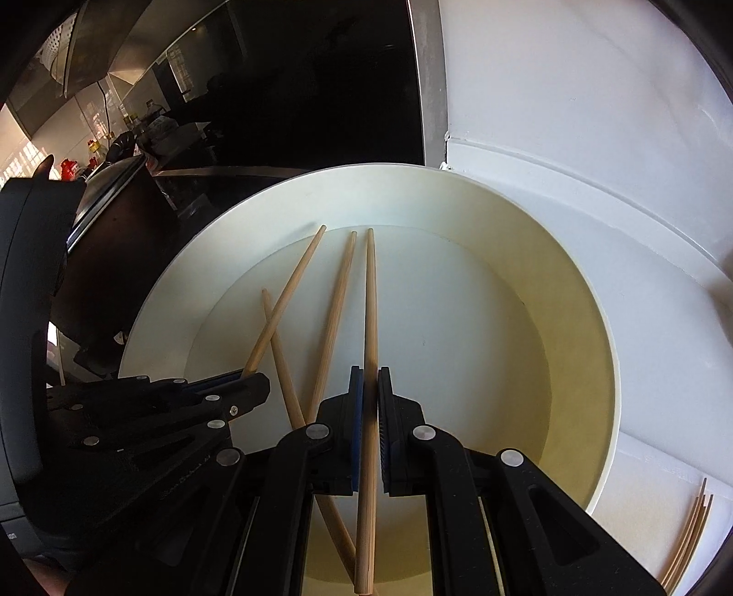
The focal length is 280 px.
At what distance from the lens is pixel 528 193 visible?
0.27m

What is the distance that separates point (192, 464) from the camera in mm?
61

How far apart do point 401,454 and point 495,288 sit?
15.1 cm

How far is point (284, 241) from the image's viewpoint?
23.6 centimetres

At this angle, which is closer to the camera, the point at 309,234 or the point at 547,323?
the point at 547,323

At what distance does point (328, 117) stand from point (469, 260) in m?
0.23

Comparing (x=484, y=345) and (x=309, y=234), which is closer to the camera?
(x=484, y=345)

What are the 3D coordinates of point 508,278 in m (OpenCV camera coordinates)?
(0.099, -0.025, 0.181)

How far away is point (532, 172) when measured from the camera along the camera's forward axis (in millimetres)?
257

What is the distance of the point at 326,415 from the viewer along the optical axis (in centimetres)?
8.9

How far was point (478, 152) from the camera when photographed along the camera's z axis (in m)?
0.28

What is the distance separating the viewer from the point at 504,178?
11.17 inches

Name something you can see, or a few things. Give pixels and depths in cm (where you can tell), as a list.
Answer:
- white counter [572, 137]: 19.8 cm
- round white tub [609, 366]

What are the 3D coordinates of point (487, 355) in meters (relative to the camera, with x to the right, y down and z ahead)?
(0.074, 0.026, 0.162)

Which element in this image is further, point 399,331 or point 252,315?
point 252,315

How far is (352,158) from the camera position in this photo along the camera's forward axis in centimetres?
29.9

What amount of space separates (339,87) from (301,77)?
0.05 meters

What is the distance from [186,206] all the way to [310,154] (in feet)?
0.56
